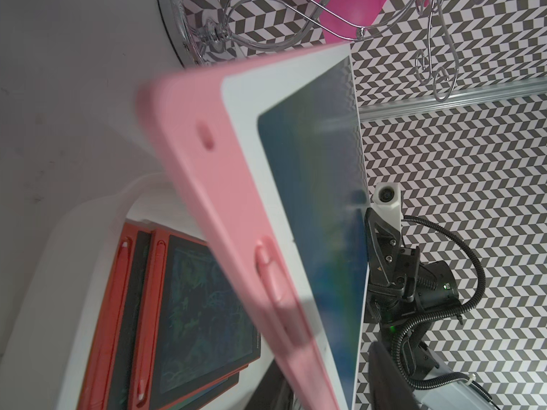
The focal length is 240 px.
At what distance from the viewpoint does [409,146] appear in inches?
26.88

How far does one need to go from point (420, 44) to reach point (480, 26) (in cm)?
11.0

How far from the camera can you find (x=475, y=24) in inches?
16.86

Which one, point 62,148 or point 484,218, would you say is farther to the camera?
point 484,218

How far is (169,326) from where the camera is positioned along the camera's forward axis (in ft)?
0.720

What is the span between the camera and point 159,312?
0.215 metres

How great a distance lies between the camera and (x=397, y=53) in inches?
20.20

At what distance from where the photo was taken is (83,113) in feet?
0.762

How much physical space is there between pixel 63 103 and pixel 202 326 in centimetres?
21.3

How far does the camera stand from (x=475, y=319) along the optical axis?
544 mm

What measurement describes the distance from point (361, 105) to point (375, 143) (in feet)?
0.378

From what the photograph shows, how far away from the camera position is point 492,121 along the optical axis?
607mm

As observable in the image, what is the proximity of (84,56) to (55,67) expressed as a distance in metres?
0.032

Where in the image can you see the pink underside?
(238, 209)

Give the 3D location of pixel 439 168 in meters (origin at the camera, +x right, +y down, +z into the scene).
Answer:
(0.492, -0.103, 0.643)

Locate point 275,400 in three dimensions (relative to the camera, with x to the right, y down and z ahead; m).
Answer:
(0.001, 0.047, 0.061)

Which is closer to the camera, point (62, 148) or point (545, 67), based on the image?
point (62, 148)

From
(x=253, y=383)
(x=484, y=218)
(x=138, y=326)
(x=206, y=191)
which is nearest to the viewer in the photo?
(x=206, y=191)
